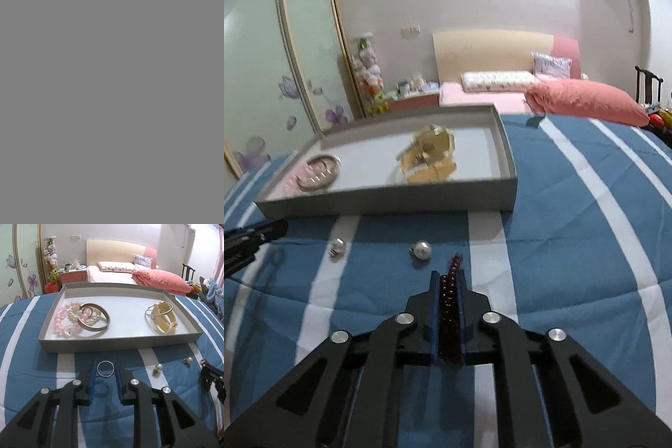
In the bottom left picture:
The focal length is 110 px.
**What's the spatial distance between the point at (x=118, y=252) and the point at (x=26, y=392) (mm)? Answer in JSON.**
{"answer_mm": 2244}

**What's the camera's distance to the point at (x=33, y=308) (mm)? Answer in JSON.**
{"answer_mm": 230}

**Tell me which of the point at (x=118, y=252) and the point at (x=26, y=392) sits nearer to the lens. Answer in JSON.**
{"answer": "point at (x=26, y=392)"}

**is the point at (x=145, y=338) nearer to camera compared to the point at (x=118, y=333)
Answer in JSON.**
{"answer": true}

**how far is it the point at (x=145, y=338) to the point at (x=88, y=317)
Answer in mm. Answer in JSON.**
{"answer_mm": 114}

